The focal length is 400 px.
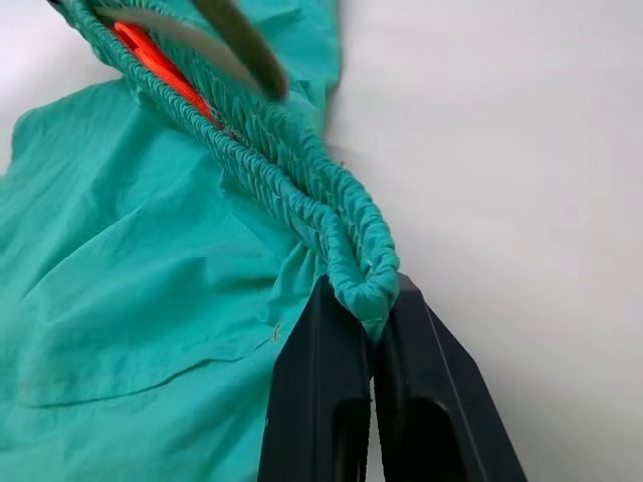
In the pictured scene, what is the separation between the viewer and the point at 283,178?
104 mm

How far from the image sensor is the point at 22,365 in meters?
0.15

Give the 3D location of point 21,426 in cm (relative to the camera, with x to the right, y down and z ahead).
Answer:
(-11.0, 6.8, 14.5)

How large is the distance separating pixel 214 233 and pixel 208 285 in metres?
0.03

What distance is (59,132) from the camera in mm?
247

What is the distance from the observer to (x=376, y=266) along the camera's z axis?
72 mm

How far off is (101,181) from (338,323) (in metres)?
0.19

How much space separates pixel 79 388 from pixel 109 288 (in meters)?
0.04

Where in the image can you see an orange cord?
(151, 55)

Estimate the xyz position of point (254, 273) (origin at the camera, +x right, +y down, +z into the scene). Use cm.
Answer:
(-2.2, 1.1, 14.0)

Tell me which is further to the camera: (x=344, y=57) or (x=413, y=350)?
(x=344, y=57)

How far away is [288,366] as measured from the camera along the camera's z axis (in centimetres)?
6.2

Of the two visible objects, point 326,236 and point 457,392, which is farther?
point 326,236

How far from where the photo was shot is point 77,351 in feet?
0.48

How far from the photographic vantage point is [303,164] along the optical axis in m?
0.10

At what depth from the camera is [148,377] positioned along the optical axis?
13.6cm

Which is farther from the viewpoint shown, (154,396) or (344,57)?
(344,57)
